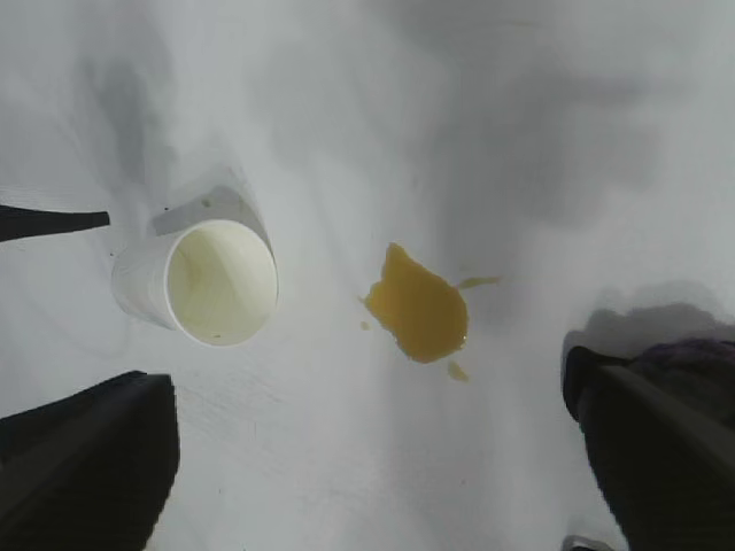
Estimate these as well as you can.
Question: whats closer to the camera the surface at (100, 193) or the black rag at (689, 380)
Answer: black rag at (689, 380)

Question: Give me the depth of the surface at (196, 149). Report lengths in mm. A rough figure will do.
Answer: 351

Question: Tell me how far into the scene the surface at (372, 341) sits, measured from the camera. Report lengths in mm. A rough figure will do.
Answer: 308

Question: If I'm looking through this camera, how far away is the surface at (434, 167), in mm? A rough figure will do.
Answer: 272

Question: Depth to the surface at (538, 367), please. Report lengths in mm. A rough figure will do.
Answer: 262

